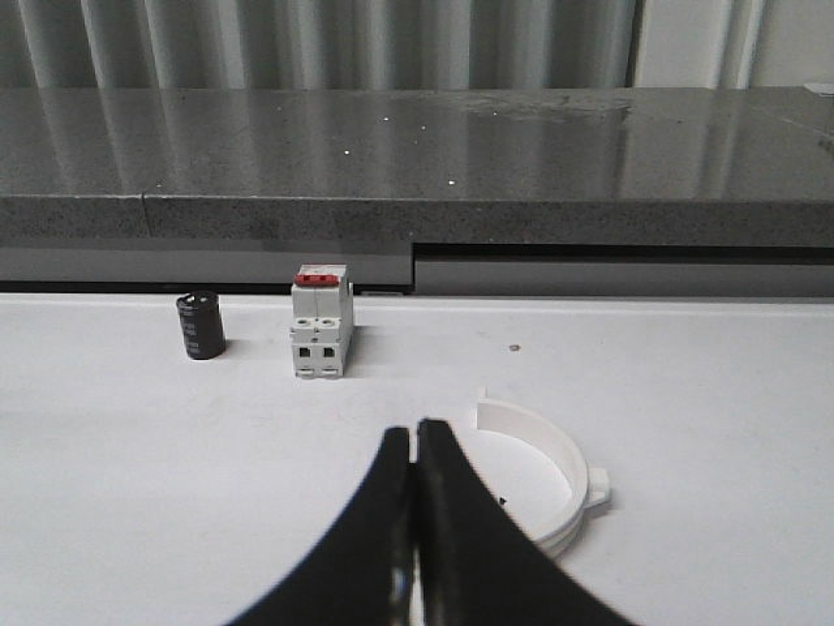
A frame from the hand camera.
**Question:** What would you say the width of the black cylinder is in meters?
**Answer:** Approx. 0.028 m.

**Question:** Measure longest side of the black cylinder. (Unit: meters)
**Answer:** Approx. 0.051 m.

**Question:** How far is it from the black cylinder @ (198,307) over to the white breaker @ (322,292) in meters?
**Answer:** Approx. 0.096 m.

